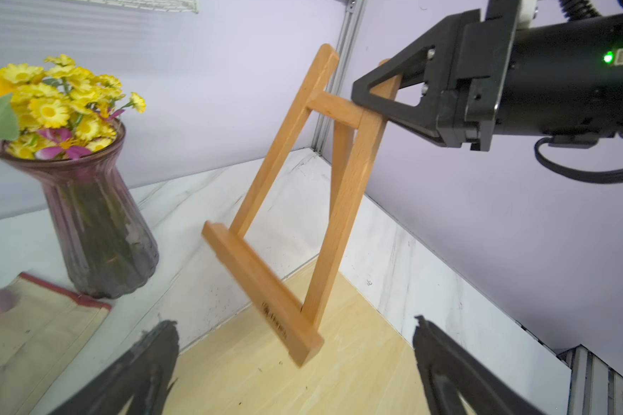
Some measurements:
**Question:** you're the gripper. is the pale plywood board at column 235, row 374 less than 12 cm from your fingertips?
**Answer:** No

